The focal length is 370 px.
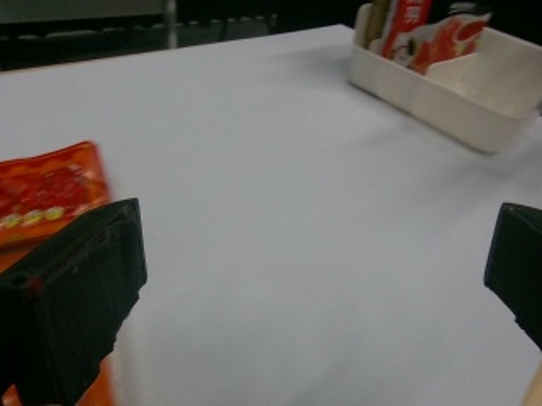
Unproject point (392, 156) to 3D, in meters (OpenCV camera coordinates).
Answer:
(0.123, -0.047, 0.371)

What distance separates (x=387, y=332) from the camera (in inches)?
8.72

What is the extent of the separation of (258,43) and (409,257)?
423 mm

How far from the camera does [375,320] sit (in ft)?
0.74

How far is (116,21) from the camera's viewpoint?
6.639 feet

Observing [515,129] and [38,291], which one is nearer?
[38,291]

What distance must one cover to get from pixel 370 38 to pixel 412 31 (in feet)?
0.18

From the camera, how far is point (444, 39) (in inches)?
16.97

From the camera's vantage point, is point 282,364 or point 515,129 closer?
point 282,364

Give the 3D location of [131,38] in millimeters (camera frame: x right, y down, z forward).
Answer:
(-776, -918, 2059)

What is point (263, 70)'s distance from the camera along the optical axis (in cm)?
48.3

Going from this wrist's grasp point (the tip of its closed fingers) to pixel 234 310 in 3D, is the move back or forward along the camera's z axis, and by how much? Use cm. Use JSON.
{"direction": "forward", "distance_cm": 10.6}

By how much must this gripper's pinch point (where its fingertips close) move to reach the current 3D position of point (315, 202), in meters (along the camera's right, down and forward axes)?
(0.024, -0.008, 0.190)

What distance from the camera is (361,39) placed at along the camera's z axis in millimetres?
469

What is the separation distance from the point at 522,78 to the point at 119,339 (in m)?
0.52

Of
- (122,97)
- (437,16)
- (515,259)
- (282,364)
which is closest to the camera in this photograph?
(515,259)

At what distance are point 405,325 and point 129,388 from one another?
160 millimetres

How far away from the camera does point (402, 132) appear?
0.41 metres

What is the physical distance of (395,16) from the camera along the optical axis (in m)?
0.42

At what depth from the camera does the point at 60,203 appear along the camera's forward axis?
9.67 inches

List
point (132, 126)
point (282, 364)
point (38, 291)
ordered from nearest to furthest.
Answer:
1. point (38, 291)
2. point (282, 364)
3. point (132, 126)

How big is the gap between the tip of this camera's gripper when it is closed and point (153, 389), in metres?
0.13

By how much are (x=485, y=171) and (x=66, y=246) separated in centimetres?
40.7

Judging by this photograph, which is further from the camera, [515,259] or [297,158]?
[297,158]

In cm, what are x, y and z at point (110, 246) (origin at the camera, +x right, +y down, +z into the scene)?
(-3.3, 0.9, 7.6)

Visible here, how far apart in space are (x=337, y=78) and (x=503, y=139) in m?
0.22

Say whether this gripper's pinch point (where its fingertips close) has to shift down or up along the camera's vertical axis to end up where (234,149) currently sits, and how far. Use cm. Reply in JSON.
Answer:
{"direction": "up", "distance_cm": 5.7}
